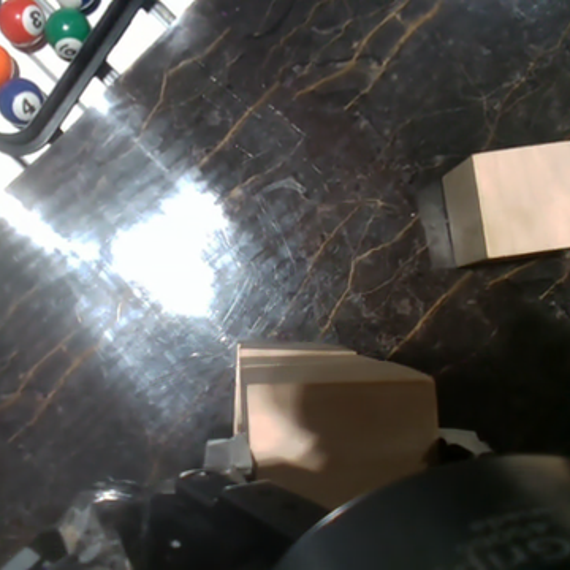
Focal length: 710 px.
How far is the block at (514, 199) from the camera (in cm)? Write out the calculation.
True size ≈ 5.1 cm
Endpoints: (506, 149), (523, 253)
Size in pixels = √((523 − 506)² + (253 − 149)²) = 105 px
Distance = focal length × true size ÷ size in pixels = 710 × 5.1 ÷ 105 = 34.5 cm
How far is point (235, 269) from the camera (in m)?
0.392
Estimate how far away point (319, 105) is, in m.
0.395
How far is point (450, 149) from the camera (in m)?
0.392
